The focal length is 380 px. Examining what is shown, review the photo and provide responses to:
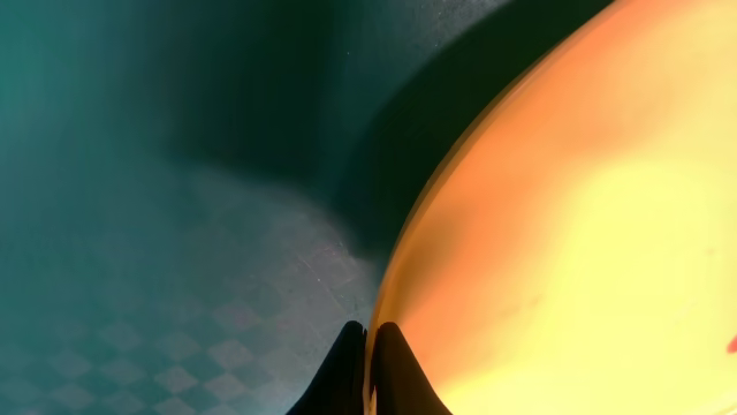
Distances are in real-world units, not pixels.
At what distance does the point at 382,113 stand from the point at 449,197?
0.029 meters

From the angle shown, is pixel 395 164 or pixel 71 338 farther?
pixel 71 338

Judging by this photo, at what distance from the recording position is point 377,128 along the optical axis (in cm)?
9.6

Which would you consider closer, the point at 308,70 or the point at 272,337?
the point at 308,70

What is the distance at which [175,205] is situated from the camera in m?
0.103

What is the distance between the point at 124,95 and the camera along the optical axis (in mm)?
90

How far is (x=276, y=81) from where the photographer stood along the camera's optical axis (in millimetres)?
90

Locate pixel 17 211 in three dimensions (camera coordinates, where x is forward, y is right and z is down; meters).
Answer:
(0.103, -0.098, 0.001)

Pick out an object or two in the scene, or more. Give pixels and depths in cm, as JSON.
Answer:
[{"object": "plate", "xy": [576, 254], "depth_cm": 11.6}, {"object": "tray floor", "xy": [137, 208], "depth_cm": 10.3}]

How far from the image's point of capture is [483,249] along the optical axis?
0.362ft

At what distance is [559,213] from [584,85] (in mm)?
36

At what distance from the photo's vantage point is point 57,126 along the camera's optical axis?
9.3 centimetres

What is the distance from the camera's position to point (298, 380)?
135 millimetres

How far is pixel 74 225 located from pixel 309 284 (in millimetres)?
69

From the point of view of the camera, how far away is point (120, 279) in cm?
11.3

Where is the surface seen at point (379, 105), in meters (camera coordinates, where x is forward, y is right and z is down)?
(0.093, 0.002, -0.026)

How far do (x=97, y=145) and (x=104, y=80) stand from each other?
0.017 meters

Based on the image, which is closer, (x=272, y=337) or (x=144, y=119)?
(x=144, y=119)
